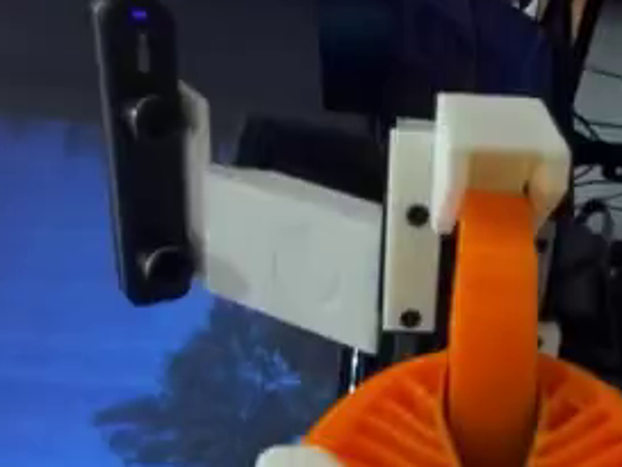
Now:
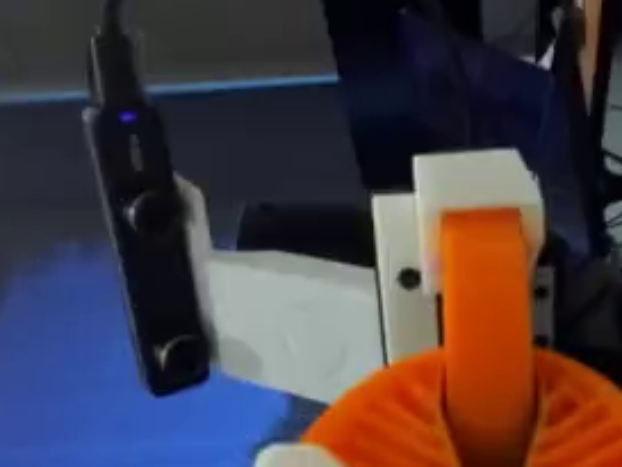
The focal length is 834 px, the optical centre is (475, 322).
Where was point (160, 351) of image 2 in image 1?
[145, 260]
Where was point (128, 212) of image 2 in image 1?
[130, 114]
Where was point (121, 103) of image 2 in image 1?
out of view
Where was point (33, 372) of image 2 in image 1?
out of view
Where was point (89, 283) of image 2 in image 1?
[20, 164]
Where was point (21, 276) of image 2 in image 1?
out of view
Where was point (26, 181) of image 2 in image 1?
out of view
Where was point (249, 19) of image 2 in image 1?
out of view
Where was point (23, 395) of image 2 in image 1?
out of view
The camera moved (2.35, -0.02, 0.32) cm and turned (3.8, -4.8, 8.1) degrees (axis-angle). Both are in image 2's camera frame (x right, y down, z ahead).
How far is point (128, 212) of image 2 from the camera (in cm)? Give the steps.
Same point in image 1: (130, 114)
Lens distortion: small
With the camera's turn undone = (130, 114) rotated by (-3.8, 4.8, -8.1) degrees = (192, 221)
Shift in x = 192 - 128 = 64 px
Pixels from centre = 192 - 475 = -283 px
Depth = (focal length * move right - pixels from centre * move ahead) / shift = (834 * 2.35 - (-283) * 0.32) / 64 = (1959.9 - (-90.56)) / 64 = 2050.46 / 64 = 32.0 cm
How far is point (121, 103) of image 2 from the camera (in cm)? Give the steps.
Same point in image 1: out of view, so can't triangulate
Estimated depth ~ 31.7 cm
